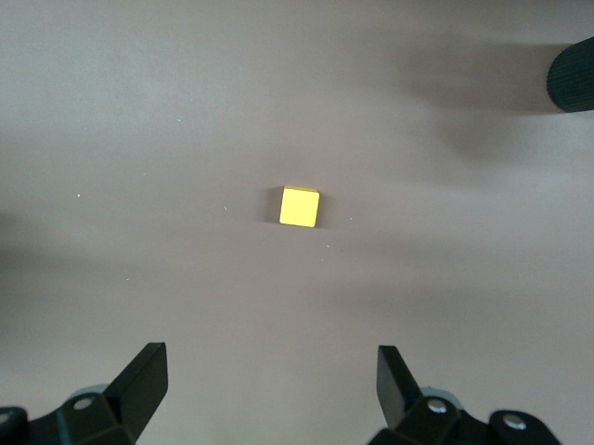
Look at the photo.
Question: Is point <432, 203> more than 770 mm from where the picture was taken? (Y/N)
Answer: N

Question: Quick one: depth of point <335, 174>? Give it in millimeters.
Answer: About 542 mm

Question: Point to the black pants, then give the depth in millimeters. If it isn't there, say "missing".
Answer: missing

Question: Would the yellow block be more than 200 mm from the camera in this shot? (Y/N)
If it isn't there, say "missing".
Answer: Y

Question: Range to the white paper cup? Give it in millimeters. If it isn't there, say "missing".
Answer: missing

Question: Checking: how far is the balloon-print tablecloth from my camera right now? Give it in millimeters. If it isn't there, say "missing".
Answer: missing

